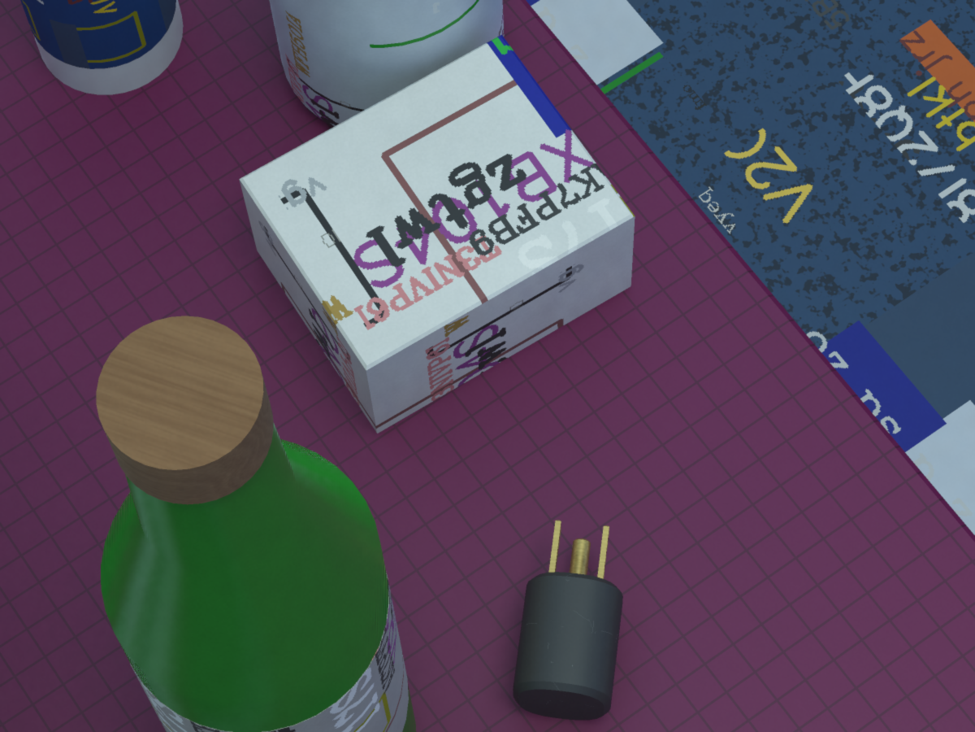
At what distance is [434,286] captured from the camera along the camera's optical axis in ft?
2.172

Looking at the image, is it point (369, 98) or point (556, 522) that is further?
point (369, 98)

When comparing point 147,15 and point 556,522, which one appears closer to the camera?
point 556,522

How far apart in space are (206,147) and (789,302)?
0.732 m

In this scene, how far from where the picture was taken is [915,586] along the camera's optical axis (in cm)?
67.1

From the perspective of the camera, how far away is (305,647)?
51.4 centimetres

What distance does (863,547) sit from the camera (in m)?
0.676

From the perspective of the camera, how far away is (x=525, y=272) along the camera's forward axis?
66.3 centimetres

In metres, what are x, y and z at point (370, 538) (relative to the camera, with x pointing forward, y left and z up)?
(0.529, 0.025, -0.036)

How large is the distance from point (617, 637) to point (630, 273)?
110 millimetres

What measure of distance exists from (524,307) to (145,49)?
0.141 metres

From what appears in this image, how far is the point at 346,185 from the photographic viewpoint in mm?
675

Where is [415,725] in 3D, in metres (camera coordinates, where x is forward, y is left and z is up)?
(0.658, 0.019, -0.094)

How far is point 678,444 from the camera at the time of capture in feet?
2.263

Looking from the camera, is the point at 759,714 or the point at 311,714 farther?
the point at 759,714

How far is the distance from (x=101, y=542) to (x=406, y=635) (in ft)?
0.288

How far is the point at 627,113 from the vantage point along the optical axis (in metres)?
1.471

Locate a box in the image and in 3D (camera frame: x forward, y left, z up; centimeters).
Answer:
(440, 232), at (66.9, 1.2, 3.6)
